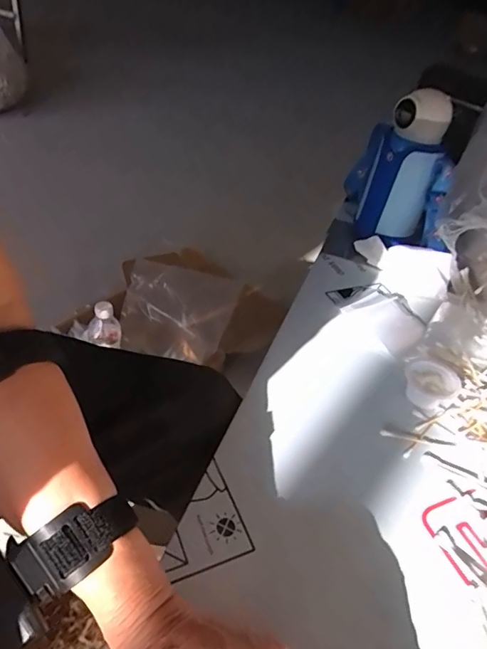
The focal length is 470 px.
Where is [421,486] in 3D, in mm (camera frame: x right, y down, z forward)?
(152, 139, 401)

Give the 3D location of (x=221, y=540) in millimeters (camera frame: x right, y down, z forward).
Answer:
(-17, 161, 348)

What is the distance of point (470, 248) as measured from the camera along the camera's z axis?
0.654 metres

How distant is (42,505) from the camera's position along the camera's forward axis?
25.6 cm

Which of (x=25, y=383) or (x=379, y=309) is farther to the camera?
(x=379, y=309)

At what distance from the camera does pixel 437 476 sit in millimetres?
410

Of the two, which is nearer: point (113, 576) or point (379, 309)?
point (113, 576)

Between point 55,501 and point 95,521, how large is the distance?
2.5 centimetres

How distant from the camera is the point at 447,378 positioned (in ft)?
1.552

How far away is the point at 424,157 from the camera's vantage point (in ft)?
2.124

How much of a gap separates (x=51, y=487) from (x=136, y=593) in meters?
0.073

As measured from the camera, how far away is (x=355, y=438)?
1.433ft

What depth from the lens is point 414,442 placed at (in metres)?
0.431

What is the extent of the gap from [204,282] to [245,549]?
82.6 cm

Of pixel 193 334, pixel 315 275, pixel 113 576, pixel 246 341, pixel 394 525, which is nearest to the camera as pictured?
pixel 113 576

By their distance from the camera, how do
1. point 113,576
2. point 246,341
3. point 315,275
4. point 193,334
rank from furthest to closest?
point 246,341, point 193,334, point 315,275, point 113,576

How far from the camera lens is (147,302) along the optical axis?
109.9 centimetres

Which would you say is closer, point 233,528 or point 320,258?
point 233,528

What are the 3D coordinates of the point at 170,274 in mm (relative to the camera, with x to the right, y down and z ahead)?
(-175, -120, 1120)

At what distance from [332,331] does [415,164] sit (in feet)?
0.989

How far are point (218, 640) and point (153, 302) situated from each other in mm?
914

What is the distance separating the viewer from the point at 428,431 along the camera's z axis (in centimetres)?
45.0

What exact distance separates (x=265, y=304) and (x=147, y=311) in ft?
1.236
